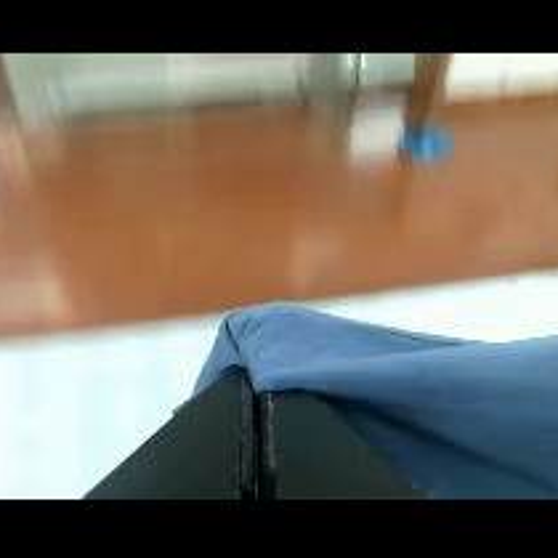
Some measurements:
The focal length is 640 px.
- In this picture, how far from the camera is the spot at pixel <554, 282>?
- Approximately 95.8 centimeters.
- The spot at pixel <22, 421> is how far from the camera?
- About 74.3 centimeters.
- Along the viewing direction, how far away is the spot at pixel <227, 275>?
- 98.8 centimeters, roughly.
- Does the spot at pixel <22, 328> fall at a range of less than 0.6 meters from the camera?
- No.
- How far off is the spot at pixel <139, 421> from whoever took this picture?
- The depth is 73.5 centimeters.
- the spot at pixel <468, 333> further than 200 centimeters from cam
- No.
